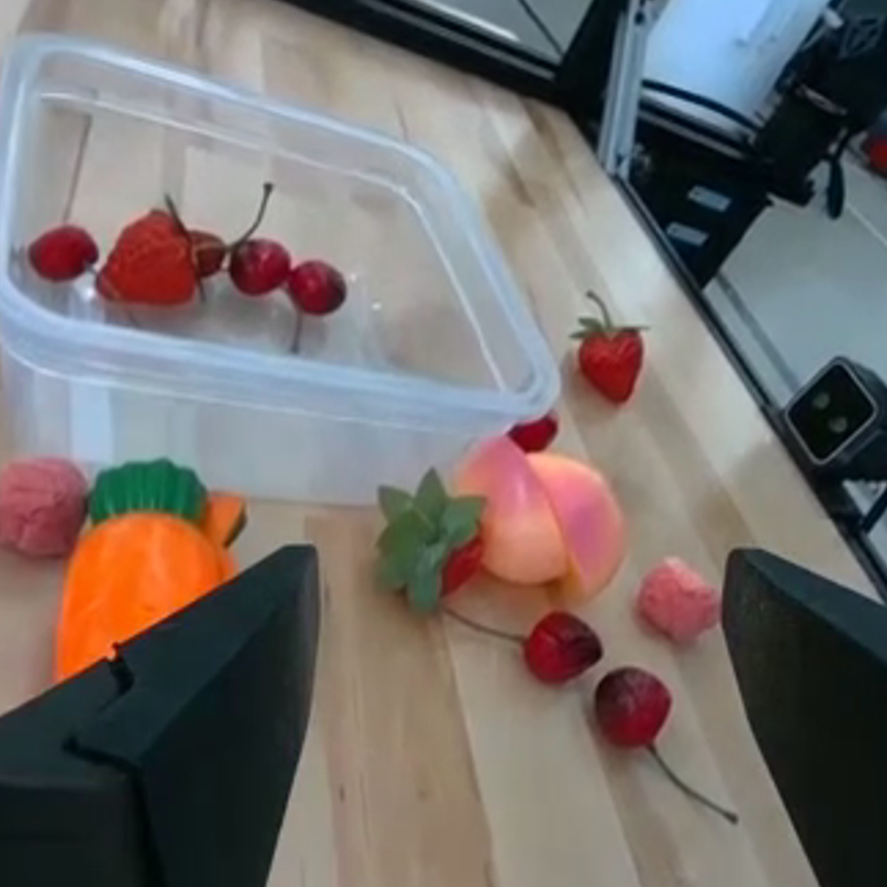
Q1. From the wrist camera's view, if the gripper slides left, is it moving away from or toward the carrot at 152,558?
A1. Toward.

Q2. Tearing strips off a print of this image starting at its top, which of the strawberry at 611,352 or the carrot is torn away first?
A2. The strawberry.

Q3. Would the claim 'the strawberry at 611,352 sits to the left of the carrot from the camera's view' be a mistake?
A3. Yes.

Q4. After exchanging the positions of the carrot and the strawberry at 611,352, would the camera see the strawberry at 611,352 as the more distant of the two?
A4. No.

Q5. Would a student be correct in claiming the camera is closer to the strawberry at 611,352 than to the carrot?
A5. No.

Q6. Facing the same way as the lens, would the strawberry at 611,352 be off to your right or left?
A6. Right.

